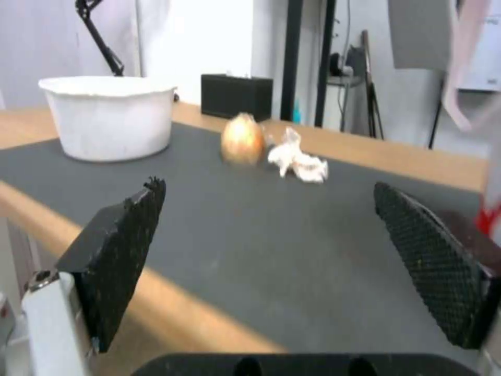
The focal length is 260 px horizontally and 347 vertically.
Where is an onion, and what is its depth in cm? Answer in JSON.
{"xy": [242, 137], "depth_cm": 47.1}
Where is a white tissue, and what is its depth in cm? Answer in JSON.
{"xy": [312, 170], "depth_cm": 44.2}
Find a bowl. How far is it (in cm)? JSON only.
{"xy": [110, 119], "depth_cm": 41.1}
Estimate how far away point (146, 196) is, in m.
0.110
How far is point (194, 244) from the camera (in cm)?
27.6
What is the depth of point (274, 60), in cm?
108.8
